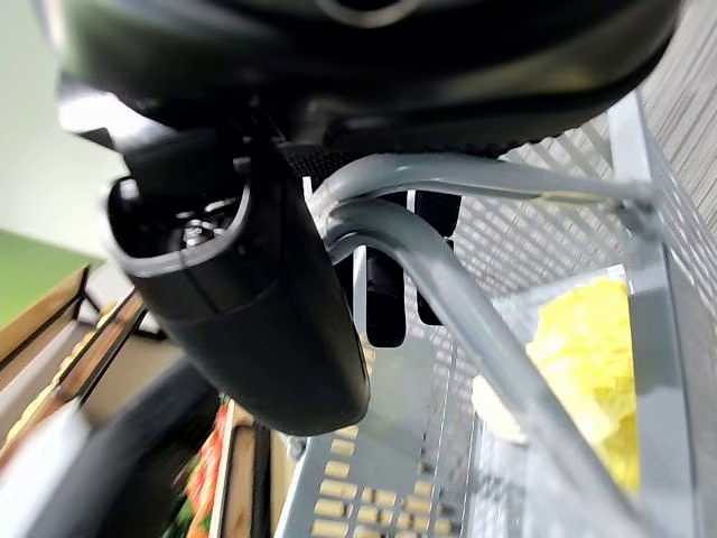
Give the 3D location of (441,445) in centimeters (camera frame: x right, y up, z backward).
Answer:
(8.4, -16.7, -34.0)

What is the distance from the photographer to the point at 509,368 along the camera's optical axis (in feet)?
0.309

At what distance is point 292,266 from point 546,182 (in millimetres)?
85

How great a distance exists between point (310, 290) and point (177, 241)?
1.00 inches

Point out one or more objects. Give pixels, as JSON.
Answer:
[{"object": "basket handles", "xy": [438, 266]}]

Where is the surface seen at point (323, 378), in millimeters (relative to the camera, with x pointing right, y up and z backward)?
(-8, -22, -76)

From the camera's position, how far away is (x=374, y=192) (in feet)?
0.276

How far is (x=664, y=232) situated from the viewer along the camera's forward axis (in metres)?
0.149

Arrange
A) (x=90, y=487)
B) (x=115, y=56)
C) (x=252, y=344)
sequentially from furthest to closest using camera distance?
1. (x=90, y=487)
2. (x=252, y=344)
3. (x=115, y=56)

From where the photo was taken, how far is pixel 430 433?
34.0 cm

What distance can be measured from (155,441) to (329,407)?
0.340 ft

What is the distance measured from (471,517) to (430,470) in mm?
71

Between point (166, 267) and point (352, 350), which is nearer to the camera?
point (166, 267)

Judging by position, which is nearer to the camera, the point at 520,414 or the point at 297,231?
the point at 297,231

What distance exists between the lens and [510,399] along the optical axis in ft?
0.334

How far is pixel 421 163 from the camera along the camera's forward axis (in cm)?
8.0

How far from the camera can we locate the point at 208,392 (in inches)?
5.89

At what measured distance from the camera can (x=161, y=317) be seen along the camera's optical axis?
0.063 m
